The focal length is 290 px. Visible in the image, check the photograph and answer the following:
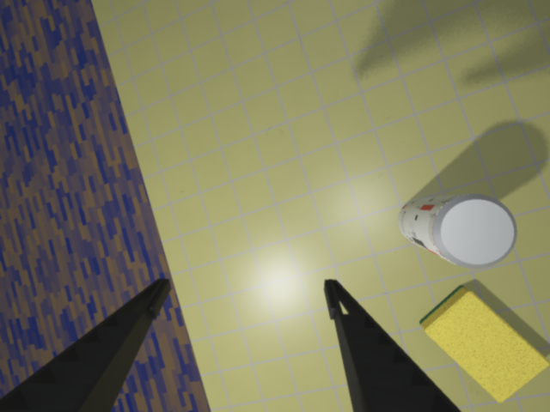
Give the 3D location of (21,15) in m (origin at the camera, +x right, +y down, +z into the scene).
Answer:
(-1.133, -0.853, 1.289)

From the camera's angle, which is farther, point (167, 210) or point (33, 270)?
point (33, 270)

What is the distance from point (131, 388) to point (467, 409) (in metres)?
1.278

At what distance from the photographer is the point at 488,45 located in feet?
1.035

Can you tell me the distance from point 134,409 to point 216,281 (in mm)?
1179

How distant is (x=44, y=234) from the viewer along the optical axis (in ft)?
4.154

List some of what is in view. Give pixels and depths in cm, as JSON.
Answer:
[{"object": "sponge", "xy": [483, 343], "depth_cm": 29.5}, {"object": "can", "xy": [461, 228], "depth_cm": 20.2}]

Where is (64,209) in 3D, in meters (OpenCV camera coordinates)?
(-0.908, 0.013, 1.243)

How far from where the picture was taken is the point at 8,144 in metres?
1.308

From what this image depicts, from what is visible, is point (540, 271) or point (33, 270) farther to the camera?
point (33, 270)

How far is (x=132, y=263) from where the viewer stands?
1.171 m

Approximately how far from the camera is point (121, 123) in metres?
1.180

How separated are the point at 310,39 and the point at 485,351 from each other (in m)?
0.399

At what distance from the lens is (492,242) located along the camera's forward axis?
19.8 centimetres

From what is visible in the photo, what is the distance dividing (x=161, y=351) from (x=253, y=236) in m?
1.028

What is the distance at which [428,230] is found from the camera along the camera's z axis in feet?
0.720

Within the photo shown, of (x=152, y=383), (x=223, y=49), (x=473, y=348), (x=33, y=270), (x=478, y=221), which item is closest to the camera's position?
(x=478, y=221)

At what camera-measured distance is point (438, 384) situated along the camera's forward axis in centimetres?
32.8
